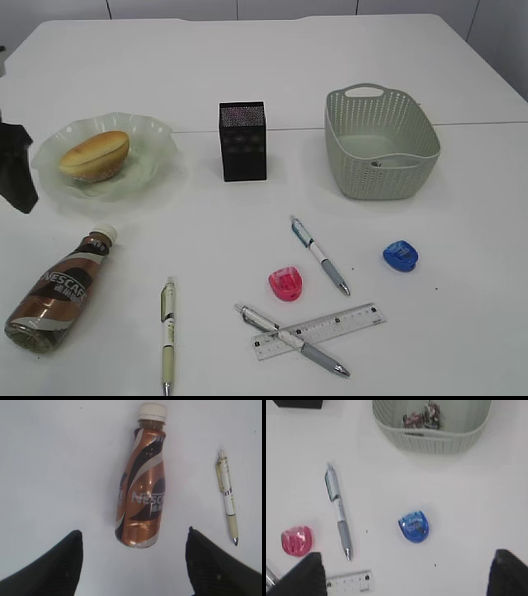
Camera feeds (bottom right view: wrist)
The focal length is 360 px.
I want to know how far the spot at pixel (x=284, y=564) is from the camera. Looking through the camera, the spot at pixel (x=284, y=564) is about 49.9 centimetres away.
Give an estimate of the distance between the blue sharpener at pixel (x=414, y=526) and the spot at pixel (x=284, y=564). Taking depth into account, the blue sharpener at pixel (x=414, y=526) and the spot at pixel (x=284, y=564) are 18.6 centimetres apart.
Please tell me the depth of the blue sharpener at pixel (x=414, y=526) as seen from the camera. The blue sharpener at pixel (x=414, y=526) lies at roughly 47.3 centimetres from the camera.
